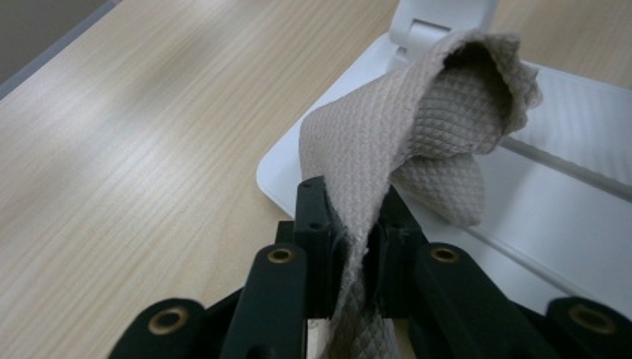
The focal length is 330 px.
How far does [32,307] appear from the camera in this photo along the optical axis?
18.0 centimetres

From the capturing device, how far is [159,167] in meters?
0.209

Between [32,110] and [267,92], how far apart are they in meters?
0.248

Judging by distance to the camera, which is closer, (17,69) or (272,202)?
(272,202)

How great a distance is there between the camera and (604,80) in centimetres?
15.1

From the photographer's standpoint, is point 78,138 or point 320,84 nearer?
point 320,84

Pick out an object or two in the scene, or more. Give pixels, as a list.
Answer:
- beige cloth (418, 128)

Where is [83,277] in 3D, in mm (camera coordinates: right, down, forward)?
(-130, 55, 181)

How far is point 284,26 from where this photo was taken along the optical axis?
252mm

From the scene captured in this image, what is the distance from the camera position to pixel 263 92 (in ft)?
0.716

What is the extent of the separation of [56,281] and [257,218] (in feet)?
0.412

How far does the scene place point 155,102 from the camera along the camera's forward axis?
24.9 centimetres

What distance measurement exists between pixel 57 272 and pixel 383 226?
0.668 ft

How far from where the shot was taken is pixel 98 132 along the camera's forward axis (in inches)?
9.87

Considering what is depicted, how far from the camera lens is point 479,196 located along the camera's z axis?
0.103 metres

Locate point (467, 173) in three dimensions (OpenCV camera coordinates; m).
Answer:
(0.047, -0.002, 0.101)

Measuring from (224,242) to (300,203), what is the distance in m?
0.093

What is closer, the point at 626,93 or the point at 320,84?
the point at 626,93
